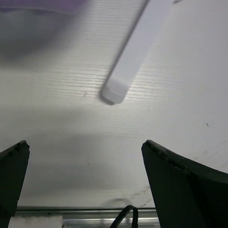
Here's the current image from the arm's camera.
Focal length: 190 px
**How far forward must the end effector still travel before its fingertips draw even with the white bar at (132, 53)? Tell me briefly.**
133 mm along the approach axis.

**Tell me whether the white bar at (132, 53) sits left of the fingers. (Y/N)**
N

